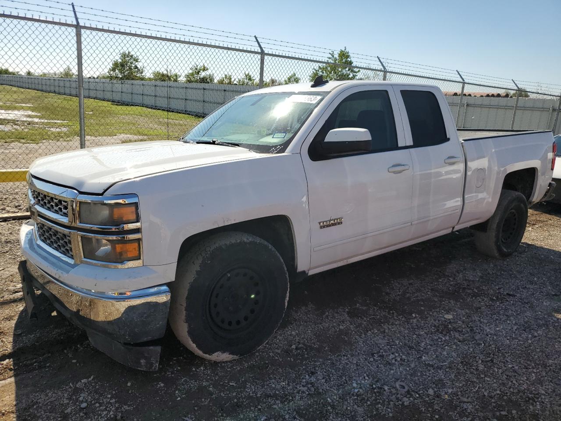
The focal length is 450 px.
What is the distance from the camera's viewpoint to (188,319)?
2803mm

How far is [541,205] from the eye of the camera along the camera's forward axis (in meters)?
8.80

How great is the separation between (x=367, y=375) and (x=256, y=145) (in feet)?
5.99

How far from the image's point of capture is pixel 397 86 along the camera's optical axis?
13.7 ft

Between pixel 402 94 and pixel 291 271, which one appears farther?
pixel 402 94

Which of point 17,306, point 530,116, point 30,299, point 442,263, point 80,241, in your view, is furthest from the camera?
point 530,116

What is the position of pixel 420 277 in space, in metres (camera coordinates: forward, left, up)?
(4.84, -1.51, -0.72)

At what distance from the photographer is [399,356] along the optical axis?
10.8 feet

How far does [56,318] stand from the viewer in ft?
11.7

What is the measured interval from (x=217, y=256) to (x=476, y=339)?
222 centimetres

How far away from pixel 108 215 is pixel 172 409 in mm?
1196

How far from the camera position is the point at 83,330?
3473mm

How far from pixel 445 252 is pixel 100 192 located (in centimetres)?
452

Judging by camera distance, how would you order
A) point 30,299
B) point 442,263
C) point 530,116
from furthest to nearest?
1. point 530,116
2. point 442,263
3. point 30,299

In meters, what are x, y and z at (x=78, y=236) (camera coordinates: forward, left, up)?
(2.57, 1.15, -0.15)

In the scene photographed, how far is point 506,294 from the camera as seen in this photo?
4480mm

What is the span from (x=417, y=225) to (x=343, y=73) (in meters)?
11.0

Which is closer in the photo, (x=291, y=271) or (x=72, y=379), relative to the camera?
(x=72, y=379)

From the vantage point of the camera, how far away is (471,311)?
4.07m

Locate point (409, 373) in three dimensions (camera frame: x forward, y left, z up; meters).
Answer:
(3.08, -0.88, -1.12)

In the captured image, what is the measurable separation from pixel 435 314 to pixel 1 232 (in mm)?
4914

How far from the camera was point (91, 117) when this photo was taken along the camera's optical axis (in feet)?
78.1

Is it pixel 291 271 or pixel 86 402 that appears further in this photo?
pixel 291 271
